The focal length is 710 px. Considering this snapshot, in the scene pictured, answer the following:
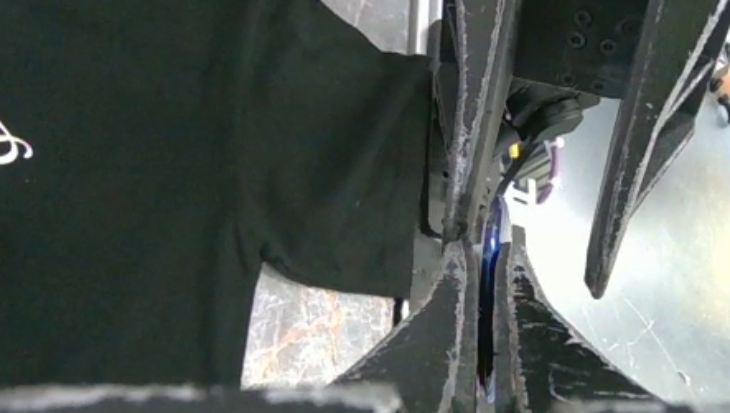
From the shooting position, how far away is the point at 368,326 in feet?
1.533

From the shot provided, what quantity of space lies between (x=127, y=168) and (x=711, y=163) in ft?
2.112

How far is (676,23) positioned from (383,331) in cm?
34.7

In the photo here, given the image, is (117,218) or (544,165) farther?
(544,165)

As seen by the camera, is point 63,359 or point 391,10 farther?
point 391,10

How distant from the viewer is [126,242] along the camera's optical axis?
40.6 centimetres

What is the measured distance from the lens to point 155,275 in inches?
16.04

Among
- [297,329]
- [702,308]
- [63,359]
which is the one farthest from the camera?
[702,308]

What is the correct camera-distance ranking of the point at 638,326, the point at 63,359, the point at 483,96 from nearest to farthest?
the point at 483,96 < the point at 63,359 < the point at 638,326

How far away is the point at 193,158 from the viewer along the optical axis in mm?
441

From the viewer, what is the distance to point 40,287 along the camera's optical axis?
37.9 centimetres

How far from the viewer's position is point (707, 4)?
0.151m

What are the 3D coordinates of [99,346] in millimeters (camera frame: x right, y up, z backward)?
(-127, -68, -383)

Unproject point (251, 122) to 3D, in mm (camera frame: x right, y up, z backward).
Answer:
(-69, 54, -469)

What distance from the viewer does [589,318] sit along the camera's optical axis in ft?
1.886

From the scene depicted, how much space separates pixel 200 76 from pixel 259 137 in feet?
0.168

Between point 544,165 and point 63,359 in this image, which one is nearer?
point 63,359

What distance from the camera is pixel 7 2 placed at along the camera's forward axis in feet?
1.373

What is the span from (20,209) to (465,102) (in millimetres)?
293

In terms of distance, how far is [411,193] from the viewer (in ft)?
1.695

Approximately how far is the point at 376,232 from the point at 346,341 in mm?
76

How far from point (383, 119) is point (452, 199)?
0.353 m

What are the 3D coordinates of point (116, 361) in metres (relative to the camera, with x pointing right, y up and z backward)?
(-0.119, -0.075, -0.383)
